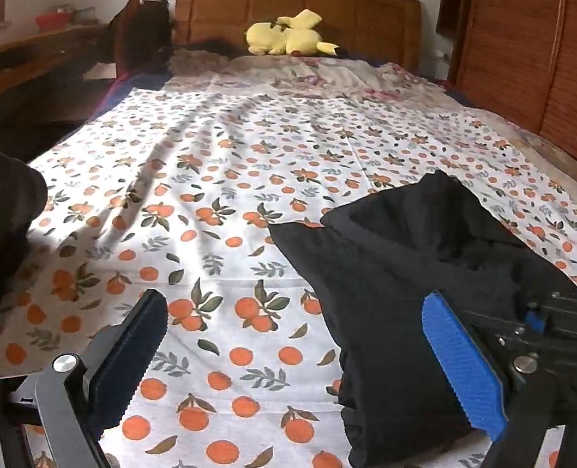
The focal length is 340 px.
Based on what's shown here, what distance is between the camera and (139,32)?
1.047 meters

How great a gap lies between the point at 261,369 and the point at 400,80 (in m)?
1.620

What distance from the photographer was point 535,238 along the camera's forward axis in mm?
457

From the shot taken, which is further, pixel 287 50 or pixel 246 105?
pixel 287 50

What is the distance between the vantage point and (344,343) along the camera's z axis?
0.242 m

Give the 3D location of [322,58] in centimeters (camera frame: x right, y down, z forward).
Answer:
(16.5, -86.5, 149.4)

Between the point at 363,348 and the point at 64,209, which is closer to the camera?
the point at 363,348

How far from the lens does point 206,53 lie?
1442 millimetres

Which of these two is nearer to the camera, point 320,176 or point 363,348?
point 363,348

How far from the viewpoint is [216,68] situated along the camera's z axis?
1382 mm

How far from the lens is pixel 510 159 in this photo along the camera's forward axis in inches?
28.85

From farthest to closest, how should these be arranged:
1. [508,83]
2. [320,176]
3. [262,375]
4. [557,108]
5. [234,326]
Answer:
1. [508,83]
2. [557,108]
3. [320,176]
4. [234,326]
5. [262,375]

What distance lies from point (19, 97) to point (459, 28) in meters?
2.123

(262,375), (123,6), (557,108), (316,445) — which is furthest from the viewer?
(123,6)

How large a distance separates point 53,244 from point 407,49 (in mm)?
2064

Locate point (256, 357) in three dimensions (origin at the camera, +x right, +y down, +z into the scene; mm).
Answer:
(-27, 105, 272)

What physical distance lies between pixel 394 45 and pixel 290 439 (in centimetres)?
206.9

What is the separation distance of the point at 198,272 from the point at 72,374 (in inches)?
11.25

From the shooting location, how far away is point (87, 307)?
27.8cm

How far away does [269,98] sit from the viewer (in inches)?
38.54

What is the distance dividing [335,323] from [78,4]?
2.329 meters

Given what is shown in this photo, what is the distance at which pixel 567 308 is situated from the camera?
167 millimetres

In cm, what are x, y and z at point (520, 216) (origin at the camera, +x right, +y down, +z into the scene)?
(42.9, -2.3, 51.4)
